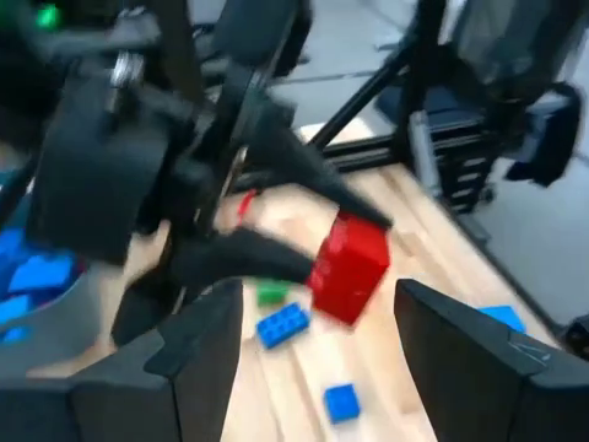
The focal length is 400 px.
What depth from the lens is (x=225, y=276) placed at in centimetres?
18.4

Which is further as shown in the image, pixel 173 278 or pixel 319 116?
pixel 319 116

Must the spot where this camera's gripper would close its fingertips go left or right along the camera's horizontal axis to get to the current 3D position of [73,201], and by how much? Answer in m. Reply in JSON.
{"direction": "left", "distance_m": 0.077}

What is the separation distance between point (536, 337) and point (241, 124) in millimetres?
509

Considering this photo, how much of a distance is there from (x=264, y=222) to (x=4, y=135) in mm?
488

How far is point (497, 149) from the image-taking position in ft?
2.741

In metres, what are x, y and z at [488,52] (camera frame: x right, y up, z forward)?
(0.756, 0.657, 1.561)

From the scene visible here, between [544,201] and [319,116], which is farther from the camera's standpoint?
[319,116]

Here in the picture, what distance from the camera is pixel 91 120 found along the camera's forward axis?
119 millimetres

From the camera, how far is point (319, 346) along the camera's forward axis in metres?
0.491

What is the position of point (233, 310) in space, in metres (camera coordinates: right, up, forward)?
(-0.014, -0.021, 0.093)

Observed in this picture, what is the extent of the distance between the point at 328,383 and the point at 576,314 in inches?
57.44

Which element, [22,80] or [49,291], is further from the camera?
[49,291]

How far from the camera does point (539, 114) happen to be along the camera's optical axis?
1.340 meters

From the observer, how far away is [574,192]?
201.7 cm

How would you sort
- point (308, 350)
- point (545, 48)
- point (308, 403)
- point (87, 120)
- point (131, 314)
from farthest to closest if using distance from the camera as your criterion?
point (545, 48) → point (308, 350) → point (308, 403) → point (131, 314) → point (87, 120)

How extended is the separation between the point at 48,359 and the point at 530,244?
184.0 centimetres

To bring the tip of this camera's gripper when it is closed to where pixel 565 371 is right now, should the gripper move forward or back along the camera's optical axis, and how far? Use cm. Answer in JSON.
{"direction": "back", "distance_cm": 5.0}

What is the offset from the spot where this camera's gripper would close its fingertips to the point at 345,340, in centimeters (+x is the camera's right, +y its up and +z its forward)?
(5.6, -13.0, 38.8)

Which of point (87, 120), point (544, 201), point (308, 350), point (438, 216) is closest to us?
point (87, 120)

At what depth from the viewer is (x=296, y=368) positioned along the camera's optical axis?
46.9 centimetres

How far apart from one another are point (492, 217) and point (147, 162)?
6.481ft

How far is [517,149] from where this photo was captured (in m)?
1.464

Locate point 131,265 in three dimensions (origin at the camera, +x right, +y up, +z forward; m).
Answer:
(-0.240, -0.066, 0.577)

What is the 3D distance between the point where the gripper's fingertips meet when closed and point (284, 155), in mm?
79

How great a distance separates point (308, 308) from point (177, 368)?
0.485 m

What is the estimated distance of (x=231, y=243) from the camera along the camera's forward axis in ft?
0.616
